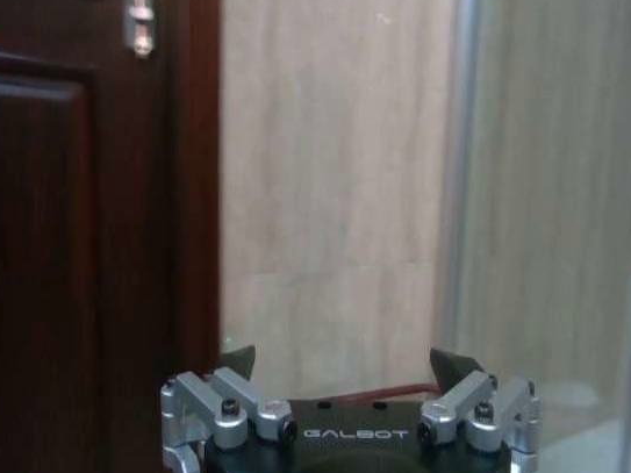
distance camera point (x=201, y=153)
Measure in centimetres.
Roughly 60 centimetres
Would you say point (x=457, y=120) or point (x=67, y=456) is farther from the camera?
Point (x=457, y=120)
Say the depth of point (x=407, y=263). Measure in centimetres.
Roughly 81 centimetres
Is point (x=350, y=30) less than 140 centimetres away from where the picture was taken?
Yes
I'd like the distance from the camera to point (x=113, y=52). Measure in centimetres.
Roughly 63 centimetres
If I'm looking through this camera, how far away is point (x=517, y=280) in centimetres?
Roughly 95 centimetres
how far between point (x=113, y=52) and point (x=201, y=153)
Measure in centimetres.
Roughly 21 centimetres
